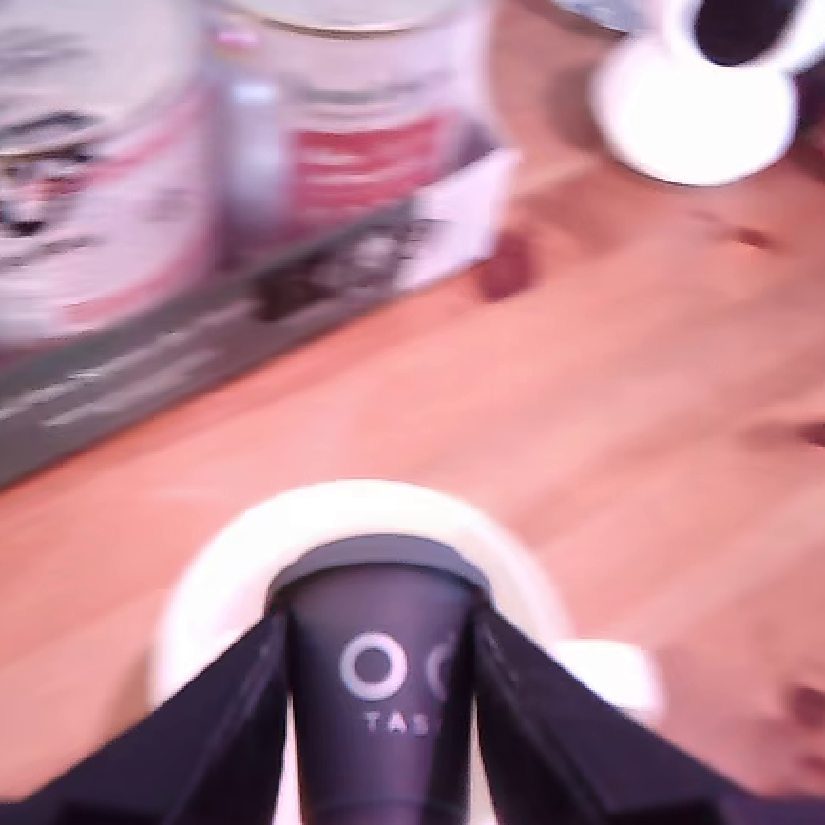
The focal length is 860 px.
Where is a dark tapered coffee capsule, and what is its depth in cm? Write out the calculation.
Position in the image: (377, 607)
Edge pixels: (293, 702), (470, 702)
Size in the image = 470 - 293 = 177 px
Real size ≈ 2.4 cm
Depth = focal length × real size / size in the image = 860 × 2.4 / 177 = 11.7 cm
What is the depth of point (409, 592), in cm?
12.1
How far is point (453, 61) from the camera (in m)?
0.258
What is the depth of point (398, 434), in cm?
30.2
